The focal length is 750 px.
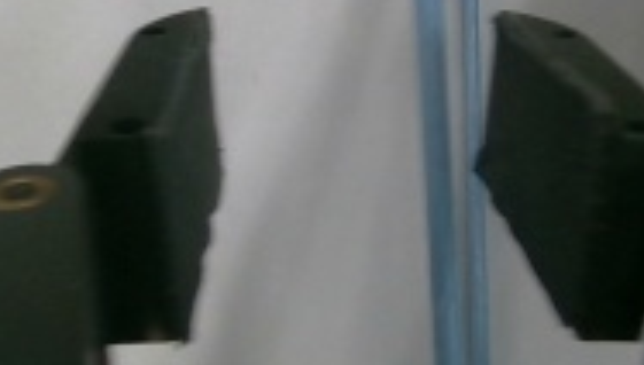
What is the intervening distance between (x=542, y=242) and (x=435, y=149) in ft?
0.306

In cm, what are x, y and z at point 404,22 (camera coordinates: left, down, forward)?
(-2.2, -4.3, 20.0)

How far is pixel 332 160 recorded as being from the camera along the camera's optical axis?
0.183m

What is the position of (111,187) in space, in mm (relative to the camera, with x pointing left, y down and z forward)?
(23, 1, 83)

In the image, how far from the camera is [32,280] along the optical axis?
67 mm

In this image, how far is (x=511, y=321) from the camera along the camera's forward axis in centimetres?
18.0

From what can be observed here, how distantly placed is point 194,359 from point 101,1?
0.295ft

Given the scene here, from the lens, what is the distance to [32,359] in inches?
2.32

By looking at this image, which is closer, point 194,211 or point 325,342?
point 194,211

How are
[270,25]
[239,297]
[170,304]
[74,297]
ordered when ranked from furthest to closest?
[270,25], [239,297], [170,304], [74,297]

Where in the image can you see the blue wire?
[442,249]

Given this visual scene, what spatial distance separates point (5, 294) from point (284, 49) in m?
0.133

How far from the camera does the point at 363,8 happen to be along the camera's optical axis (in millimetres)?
199

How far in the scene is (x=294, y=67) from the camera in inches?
7.43

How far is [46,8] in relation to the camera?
180 mm

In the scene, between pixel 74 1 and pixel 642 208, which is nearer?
pixel 642 208

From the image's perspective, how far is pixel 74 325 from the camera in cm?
6.3
